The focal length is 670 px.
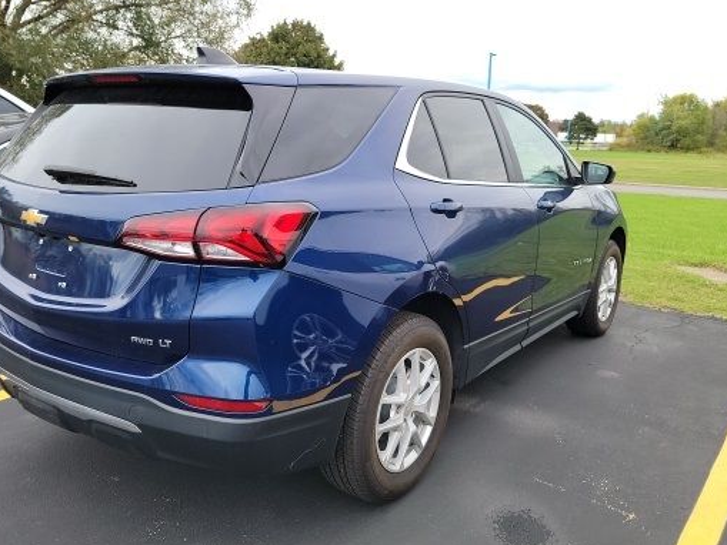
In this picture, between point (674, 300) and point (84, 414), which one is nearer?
point (84, 414)

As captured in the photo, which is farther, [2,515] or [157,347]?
[2,515]

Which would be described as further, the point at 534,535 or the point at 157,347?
the point at 534,535

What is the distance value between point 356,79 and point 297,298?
1054 millimetres

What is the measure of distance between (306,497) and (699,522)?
5.16 ft

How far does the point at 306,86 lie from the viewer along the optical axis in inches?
96.3

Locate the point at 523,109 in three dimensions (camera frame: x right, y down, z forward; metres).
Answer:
(0.96, -0.98, 4.04)

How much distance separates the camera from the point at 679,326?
5.52 meters

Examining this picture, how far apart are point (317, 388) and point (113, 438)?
2.35ft

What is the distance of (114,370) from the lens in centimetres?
220

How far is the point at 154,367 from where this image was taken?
214 centimetres

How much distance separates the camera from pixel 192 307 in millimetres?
2062

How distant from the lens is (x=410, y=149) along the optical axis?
9.10 feet

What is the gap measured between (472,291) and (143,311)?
4.89ft

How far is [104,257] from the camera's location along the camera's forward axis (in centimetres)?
217

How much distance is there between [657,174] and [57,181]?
37.3 metres

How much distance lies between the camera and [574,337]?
5082 mm

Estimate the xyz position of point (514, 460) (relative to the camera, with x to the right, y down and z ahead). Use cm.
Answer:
(71, 88, 317)

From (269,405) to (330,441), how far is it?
37 centimetres

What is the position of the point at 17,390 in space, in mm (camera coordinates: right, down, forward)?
(-1302, 444, 2513)

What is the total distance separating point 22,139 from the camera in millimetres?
2833

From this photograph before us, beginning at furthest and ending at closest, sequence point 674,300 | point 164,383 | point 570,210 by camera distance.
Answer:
point 674,300, point 570,210, point 164,383

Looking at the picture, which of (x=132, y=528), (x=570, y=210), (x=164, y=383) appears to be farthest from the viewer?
(x=570, y=210)
